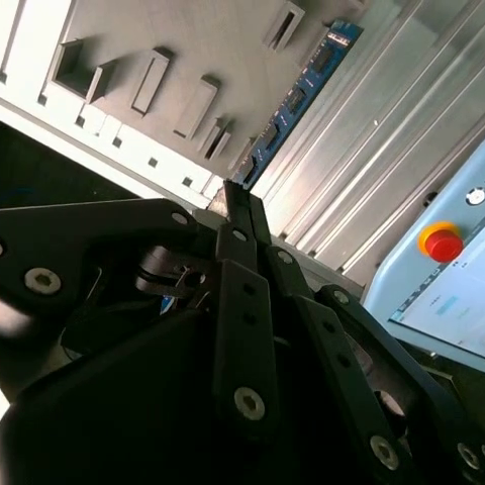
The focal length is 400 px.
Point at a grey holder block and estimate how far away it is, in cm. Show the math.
Location: (192, 116)
Edges: (181, 137), (212, 79)
Span in pixels = √((212 - 181)² + (137 - 79)²) = 66 px
Physical span ≈ 5.8 cm
Depth = focal length × physical span / span in pixels = 400 × 5.8 / 66 = 35.2 cm
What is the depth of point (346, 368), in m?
0.086
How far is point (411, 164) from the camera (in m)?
0.382
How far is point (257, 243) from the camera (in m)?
0.134
